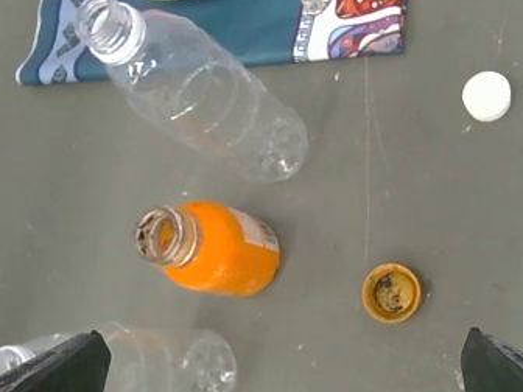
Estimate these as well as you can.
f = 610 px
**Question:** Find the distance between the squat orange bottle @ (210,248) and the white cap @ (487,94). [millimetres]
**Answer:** about 214 mm

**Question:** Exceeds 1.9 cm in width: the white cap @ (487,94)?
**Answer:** yes

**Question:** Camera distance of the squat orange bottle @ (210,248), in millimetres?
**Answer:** about 402 mm

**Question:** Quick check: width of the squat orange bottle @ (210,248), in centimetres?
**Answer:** about 5.9 cm

